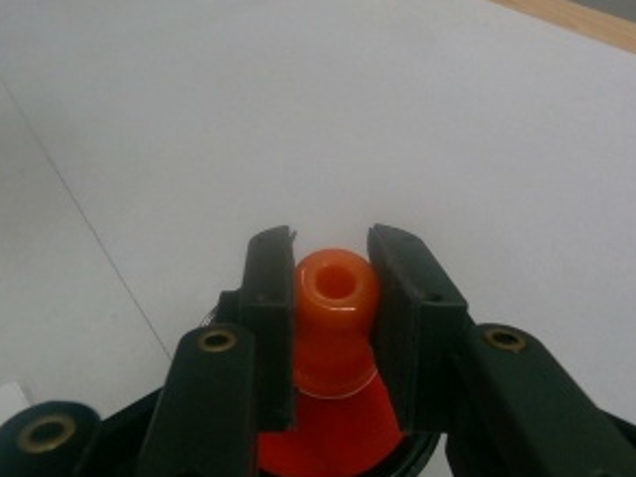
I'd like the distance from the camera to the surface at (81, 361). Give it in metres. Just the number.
0.137

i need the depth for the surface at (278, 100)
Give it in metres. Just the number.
0.237

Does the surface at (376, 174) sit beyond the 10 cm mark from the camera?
yes

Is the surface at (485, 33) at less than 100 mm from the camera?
no

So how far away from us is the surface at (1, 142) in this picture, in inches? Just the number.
8.2

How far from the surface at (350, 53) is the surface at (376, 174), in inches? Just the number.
4.3

